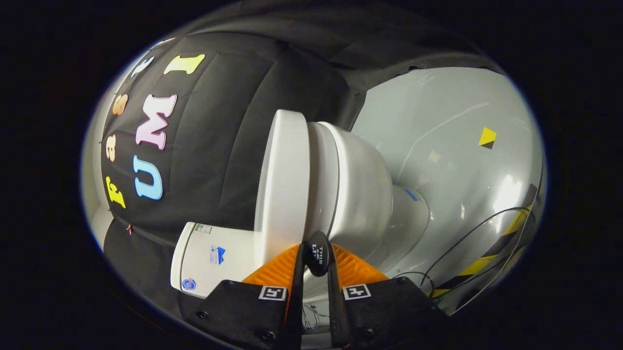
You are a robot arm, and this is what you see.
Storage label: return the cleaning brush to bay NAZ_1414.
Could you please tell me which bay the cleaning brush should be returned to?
The cleaning brush should be returned to bay NAZ_1414.
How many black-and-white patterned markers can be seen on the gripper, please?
Two markers.
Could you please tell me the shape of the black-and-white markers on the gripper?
They are square.
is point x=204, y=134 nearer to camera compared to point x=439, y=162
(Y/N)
N.
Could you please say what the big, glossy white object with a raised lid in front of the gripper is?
It is a toilet.
